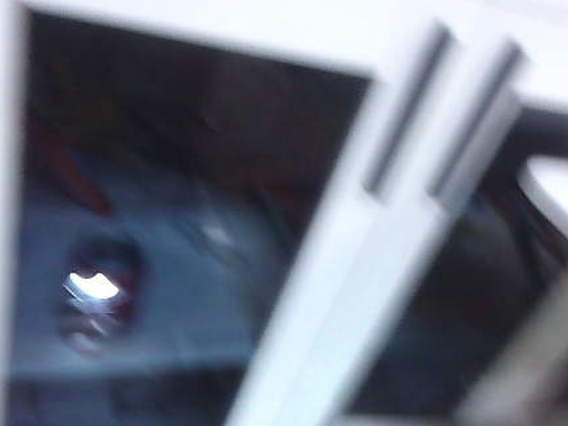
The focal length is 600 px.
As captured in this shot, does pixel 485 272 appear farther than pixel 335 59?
Yes

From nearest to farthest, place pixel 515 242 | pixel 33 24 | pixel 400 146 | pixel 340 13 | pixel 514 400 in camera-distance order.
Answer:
pixel 33 24 → pixel 340 13 → pixel 400 146 → pixel 515 242 → pixel 514 400

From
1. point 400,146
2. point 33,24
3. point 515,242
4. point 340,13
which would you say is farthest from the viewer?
point 515,242

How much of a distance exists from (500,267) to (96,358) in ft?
1.50

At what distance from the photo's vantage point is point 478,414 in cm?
89.2

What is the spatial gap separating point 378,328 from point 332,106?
1.012 feet

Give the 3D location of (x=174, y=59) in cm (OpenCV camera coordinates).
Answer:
(-7.4, -10.4, 41.3)

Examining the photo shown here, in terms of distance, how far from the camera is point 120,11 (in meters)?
0.37

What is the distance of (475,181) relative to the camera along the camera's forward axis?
0.58 m

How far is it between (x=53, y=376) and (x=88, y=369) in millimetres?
33

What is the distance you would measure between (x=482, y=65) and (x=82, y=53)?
0.31m

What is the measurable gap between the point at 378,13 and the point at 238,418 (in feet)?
1.61

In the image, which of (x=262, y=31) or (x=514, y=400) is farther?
(x=514, y=400)

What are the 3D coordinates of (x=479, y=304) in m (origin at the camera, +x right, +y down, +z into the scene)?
(0.239, 0.112, 0.731)

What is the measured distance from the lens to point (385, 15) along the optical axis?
0.43 meters

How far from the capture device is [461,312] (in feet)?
2.39

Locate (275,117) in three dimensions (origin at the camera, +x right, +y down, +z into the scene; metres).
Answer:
(-0.007, -0.073, 0.463)

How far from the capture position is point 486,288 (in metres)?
0.71

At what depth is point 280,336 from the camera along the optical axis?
63.9 centimetres

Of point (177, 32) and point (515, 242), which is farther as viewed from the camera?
point (515, 242)

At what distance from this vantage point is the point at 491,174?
586mm

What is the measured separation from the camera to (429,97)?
1.626 ft

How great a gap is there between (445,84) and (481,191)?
147mm
